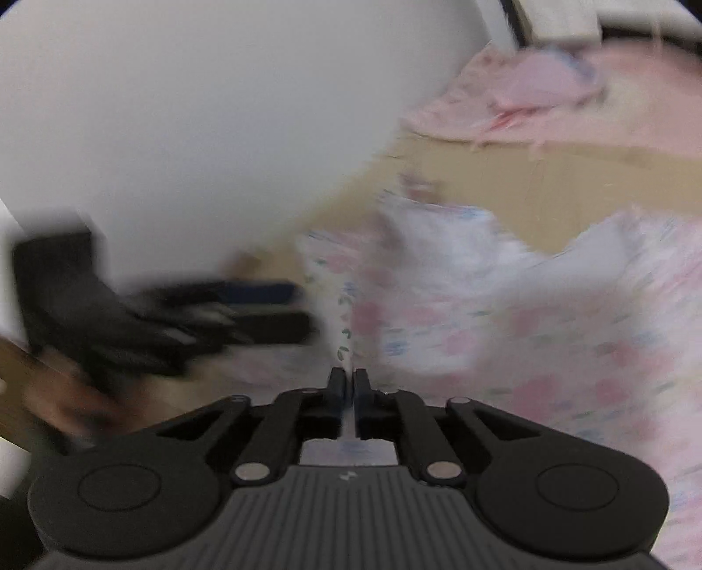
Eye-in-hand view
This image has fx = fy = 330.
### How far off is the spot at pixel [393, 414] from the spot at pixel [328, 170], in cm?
37.9 cm

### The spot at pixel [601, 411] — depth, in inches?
4.7 in

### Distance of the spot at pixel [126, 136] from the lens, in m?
0.238 m

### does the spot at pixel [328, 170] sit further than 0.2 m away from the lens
Yes

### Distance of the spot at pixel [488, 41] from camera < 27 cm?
No

